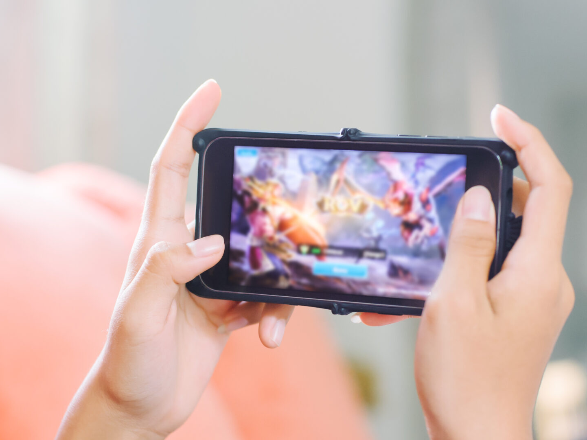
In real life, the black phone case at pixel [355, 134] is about 14cm long.
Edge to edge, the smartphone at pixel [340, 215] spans 8cm.
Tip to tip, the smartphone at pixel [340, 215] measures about 14cm.
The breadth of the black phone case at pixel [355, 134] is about 8cm.
